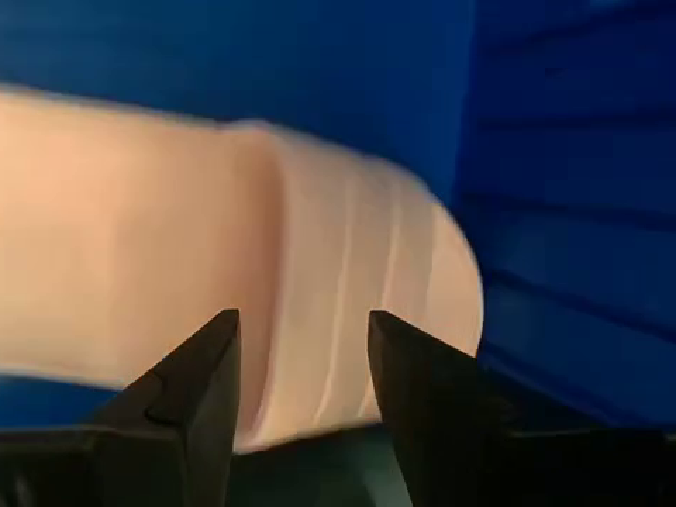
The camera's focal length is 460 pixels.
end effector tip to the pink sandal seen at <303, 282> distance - 2.2 centimetres
